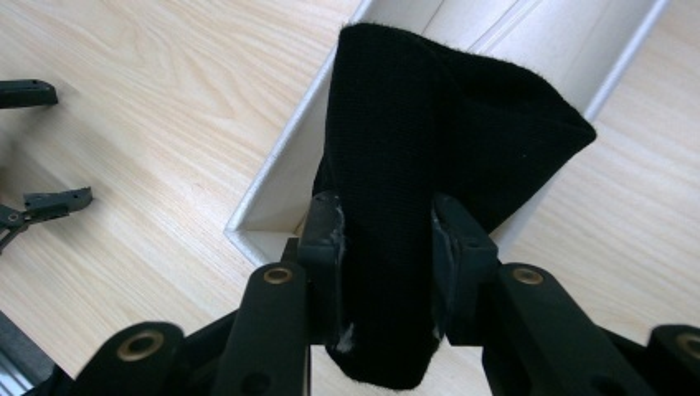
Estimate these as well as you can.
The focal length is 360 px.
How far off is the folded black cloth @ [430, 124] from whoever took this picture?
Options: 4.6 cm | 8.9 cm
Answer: 8.9 cm
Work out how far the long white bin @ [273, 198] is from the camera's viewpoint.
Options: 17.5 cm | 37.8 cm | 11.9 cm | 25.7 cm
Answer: 17.5 cm
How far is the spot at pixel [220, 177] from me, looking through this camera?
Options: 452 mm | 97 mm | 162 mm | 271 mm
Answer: 271 mm
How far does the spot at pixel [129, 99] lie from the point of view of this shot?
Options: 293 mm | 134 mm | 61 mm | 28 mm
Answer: 293 mm
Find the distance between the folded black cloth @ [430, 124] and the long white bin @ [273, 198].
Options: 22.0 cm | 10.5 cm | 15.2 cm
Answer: 10.5 cm
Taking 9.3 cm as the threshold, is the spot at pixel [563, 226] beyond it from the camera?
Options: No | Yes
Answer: Yes
